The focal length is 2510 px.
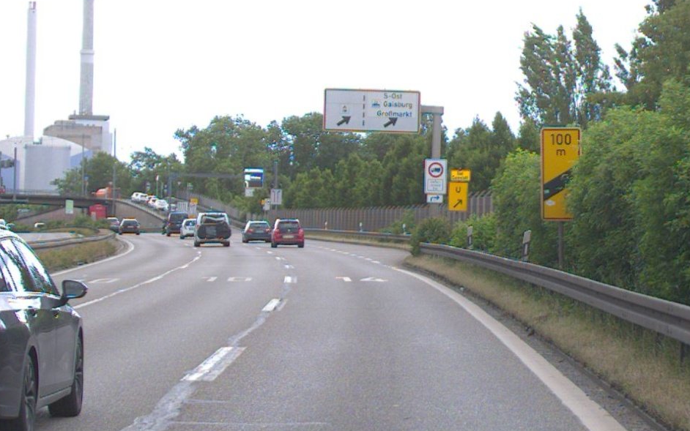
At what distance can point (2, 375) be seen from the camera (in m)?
15.0

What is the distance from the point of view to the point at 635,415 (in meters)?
19.9

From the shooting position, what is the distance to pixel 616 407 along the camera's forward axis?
67.0 feet

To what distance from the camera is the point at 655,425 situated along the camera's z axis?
18690 mm

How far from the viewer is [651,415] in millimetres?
19457

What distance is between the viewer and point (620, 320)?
29317 millimetres

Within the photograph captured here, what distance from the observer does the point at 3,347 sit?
1496 cm

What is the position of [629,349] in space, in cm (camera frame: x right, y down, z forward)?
(293, 137, 2574)

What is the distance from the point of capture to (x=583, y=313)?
33876 mm

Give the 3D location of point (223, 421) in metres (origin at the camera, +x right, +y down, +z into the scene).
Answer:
(-0.93, 1.55, 19.13)

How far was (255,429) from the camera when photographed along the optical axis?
18.5 meters
